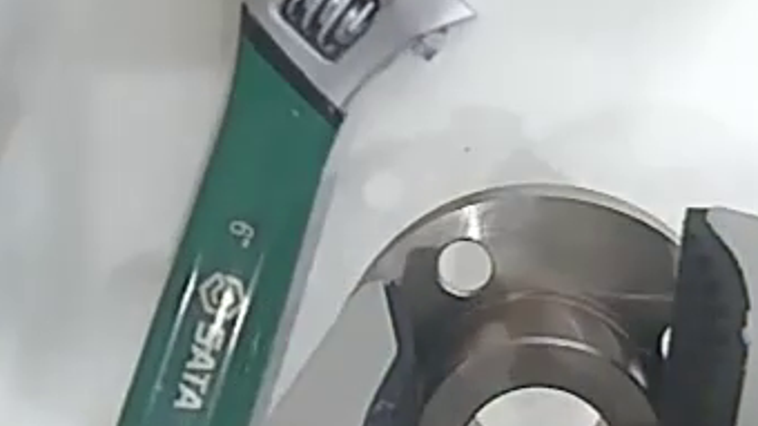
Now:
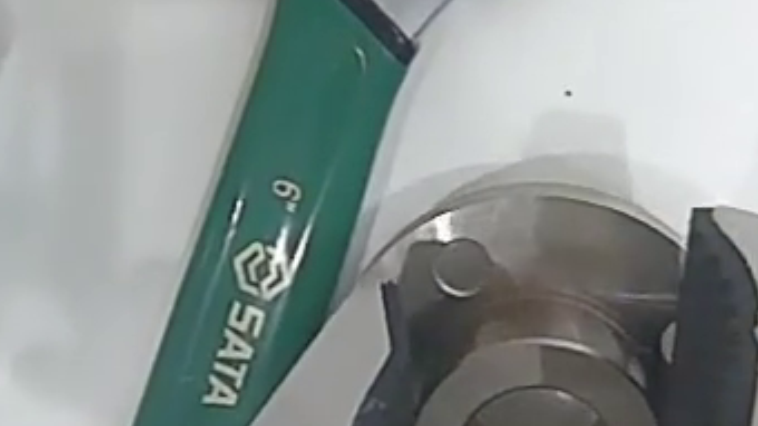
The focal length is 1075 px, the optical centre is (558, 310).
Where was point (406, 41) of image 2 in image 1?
[336, 109]
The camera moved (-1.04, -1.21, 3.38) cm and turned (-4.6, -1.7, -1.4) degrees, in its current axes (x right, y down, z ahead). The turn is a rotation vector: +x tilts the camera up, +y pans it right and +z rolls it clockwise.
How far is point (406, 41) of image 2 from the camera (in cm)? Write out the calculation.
Match in image 1: (336, 109)
Lens distortion: small
Corrected for the turn = (336, 109) rotated by (4.6, 1.7, 1.4) degrees = (371, 14)
Shift in x = 371 - 406 = -35 px
Pixels from centre = 371 - 558 = -187 px
Depth = (focal length * move right - pixels from centre * move ahead) / shift = (1075 * (-1.04) - (-187) * 3.38) / (-35) = (-1118 - (-632.06)) / (-35) = -485.94 / (-35) = 13.9 cm
